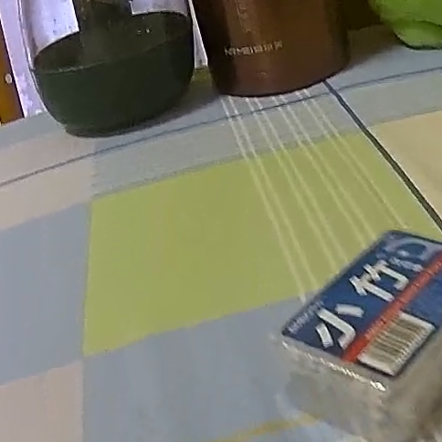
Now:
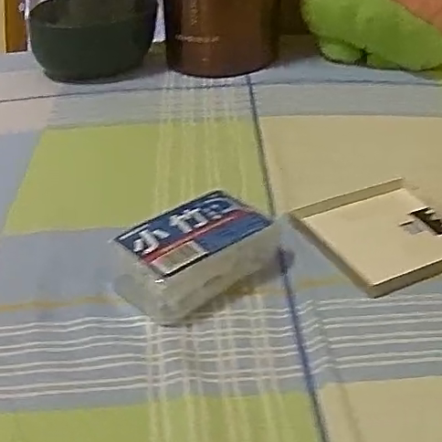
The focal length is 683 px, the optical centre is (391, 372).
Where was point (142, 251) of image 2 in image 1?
[337, 344]
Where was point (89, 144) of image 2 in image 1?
[162, 204]
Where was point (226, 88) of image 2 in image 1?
[307, 101]
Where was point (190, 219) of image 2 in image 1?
[382, 280]
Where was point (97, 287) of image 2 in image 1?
[262, 407]
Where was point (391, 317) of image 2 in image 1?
out of view
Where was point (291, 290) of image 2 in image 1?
out of view
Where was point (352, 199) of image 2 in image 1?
out of view
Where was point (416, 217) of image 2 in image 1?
out of view
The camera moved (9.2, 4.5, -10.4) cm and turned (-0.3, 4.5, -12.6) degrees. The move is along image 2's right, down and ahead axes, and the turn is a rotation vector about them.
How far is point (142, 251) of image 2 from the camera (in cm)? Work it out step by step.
Match in image 1: (337, 344)
Lens distortion: too large to triangulate
Depth ~ 32.3 cm
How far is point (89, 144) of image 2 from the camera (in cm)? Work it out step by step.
Match in image 1: (162, 204)
Lens distortion: too large to triangulate
Depth ~ 44.8 cm
